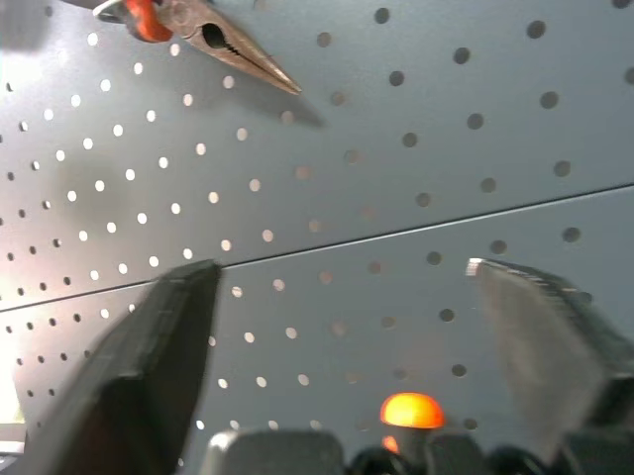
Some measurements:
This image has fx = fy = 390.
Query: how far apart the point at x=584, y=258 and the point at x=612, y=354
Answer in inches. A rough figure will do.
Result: Somewhere around 5 inches.
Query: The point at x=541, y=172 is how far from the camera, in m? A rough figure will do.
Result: Depth: 0.17 metres.
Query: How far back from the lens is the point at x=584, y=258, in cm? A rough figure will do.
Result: It's roughly 17 centimetres from the lens.
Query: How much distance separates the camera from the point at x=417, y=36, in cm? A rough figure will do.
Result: Its depth is about 18 centimetres.
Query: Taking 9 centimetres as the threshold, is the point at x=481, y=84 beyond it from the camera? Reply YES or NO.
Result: YES
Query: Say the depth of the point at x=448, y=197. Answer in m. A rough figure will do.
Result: Maybe 0.19 metres.
